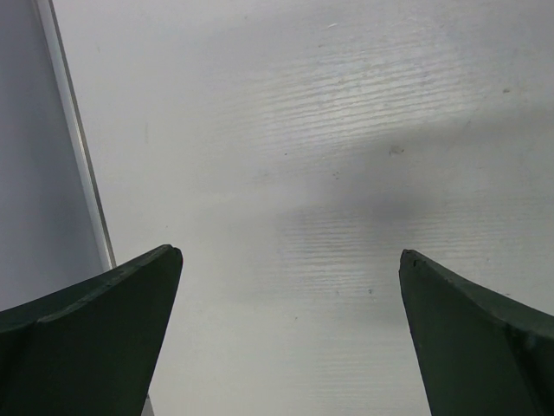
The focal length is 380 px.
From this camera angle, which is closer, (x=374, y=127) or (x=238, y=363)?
(x=374, y=127)

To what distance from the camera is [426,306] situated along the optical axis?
4.44 inches

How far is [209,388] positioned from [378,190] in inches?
8.50

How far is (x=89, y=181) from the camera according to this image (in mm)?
308

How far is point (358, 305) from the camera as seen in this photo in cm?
26.3

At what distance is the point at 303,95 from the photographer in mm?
245

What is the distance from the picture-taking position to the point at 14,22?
300 mm

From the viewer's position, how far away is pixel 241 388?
305mm

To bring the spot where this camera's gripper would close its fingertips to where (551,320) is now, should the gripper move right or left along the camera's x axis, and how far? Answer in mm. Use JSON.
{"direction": "right", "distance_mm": 54}

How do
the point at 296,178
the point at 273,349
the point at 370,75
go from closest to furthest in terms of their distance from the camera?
the point at 370,75 < the point at 296,178 < the point at 273,349

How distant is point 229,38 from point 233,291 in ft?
0.589

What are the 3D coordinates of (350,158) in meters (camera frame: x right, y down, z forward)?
(0.049, -0.033, 0.245)

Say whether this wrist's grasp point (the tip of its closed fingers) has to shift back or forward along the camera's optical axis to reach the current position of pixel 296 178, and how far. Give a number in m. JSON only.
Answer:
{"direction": "forward", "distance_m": 0.108}

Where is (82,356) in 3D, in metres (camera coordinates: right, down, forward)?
(-0.044, 0.034, 0.087)

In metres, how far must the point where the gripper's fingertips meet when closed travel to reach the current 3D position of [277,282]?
0.133

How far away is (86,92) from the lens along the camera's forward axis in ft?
0.944

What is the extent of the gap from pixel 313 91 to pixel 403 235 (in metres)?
0.111

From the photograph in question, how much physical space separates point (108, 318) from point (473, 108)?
8.66 inches

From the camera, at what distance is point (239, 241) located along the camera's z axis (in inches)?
10.96

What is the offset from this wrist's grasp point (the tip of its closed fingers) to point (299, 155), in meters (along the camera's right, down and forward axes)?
(0.011, -0.054, 0.104)

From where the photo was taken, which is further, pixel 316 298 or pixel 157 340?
pixel 316 298

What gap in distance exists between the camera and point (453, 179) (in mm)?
229

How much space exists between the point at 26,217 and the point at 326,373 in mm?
256

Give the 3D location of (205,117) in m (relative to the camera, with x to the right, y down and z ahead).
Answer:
(-0.049, -0.063, 0.266)

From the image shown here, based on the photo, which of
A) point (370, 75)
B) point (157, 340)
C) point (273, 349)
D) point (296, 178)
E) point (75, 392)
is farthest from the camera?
point (273, 349)

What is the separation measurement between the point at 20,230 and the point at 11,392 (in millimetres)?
262

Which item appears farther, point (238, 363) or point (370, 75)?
point (238, 363)
